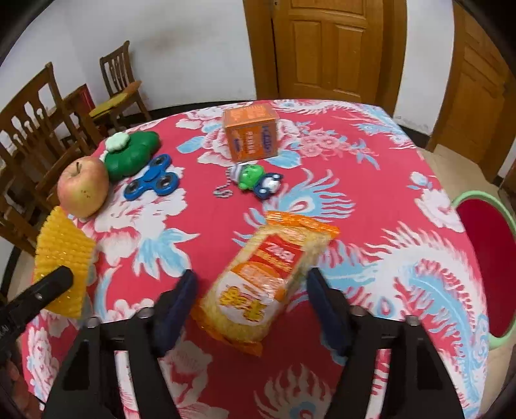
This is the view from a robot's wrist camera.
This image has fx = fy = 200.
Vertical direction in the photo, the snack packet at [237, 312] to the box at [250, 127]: up.
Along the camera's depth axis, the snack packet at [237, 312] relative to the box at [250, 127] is closer.
